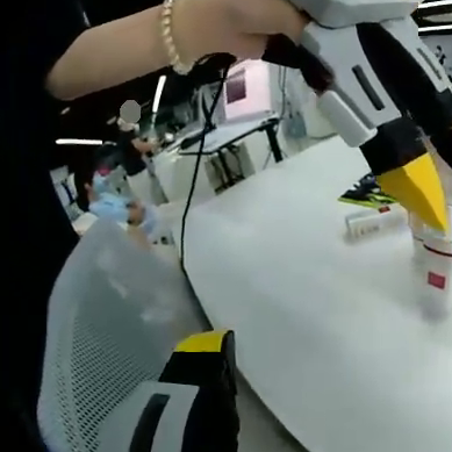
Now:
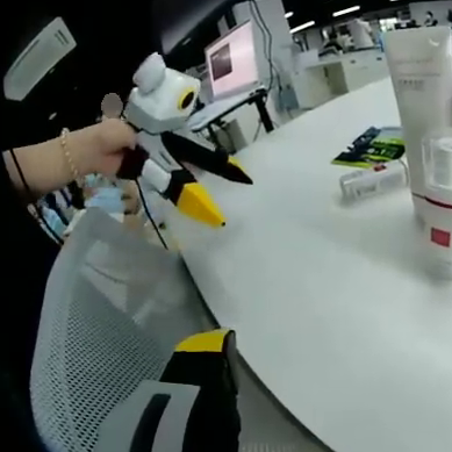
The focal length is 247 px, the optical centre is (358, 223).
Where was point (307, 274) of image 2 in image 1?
[310, 306]
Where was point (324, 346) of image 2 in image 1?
[324, 373]
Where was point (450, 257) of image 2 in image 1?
[444, 298]
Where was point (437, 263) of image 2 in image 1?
[432, 303]
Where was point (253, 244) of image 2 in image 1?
[259, 272]
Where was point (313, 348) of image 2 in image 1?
[313, 373]
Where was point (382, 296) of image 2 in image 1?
[380, 331]
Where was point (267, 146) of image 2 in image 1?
[276, 176]
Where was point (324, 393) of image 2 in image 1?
[322, 415]
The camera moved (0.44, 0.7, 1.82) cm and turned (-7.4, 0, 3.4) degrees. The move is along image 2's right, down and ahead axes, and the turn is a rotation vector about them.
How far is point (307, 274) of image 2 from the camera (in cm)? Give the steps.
Same point in image 1: (310, 306)
Lens distortion: small
Without the rotation = (310, 306) rotated by (7.4, 0, -3.4) degrees = (316, 274)
Shift in x = 316 - 307 = 9 px, too small to triangulate
Depth: about 23.8 cm
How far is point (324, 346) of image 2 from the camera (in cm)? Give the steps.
Same point in image 1: (324, 373)
Lens distortion: too large to triangulate
Depth: about 17.8 cm
